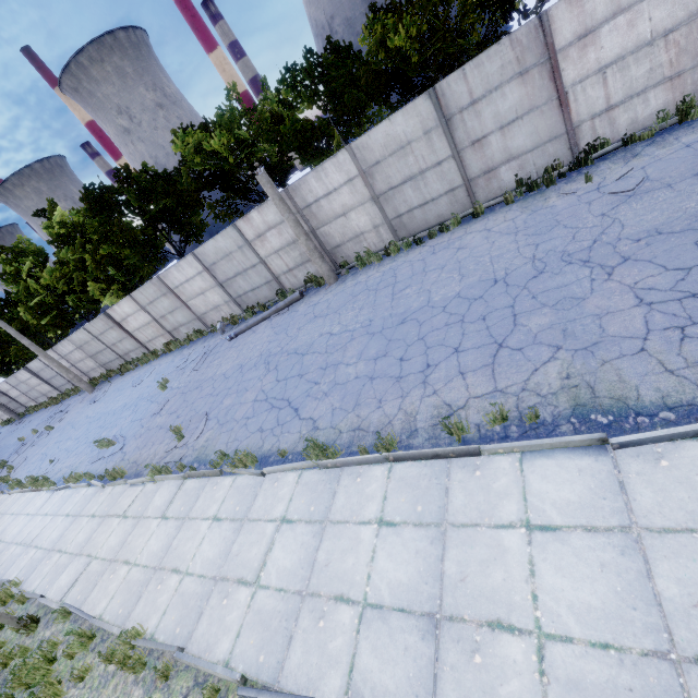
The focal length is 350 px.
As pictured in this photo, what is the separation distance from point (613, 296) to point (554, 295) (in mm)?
950

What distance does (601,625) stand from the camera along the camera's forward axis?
124 inches

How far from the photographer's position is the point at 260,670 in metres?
4.49

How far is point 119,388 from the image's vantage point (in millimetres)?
21000

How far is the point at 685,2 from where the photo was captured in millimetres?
7754

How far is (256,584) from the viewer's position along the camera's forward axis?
216 inches

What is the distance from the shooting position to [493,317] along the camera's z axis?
7.08 m

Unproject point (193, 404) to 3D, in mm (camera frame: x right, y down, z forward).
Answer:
(-5605, 1986, 12586)

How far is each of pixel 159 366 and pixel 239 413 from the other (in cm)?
1203

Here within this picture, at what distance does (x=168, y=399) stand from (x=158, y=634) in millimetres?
9941

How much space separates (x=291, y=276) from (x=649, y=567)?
47.4 ft

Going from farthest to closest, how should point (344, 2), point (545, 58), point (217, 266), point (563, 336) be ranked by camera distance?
point (344, 2) > point (217, 266) > point (545, 58) > point (563, 336)

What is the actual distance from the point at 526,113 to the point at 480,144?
1.32 m

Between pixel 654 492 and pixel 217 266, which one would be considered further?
pixel 217 266

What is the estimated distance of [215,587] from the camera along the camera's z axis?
19.3 ft

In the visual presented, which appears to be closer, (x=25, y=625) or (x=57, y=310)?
(x=25, y=625)

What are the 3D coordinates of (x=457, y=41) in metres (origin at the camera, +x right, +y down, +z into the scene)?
(3.45, -9.77, 11.10)

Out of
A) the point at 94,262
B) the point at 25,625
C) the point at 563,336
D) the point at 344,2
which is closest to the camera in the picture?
the point at 563,336

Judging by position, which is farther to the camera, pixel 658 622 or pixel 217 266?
pixel 217 266

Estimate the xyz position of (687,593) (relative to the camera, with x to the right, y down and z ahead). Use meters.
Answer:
(2.92, 2.11, 3.01)

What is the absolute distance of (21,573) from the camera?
10.2 metres

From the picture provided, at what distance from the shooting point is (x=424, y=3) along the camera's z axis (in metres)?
10.6

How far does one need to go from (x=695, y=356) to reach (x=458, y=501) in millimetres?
3515
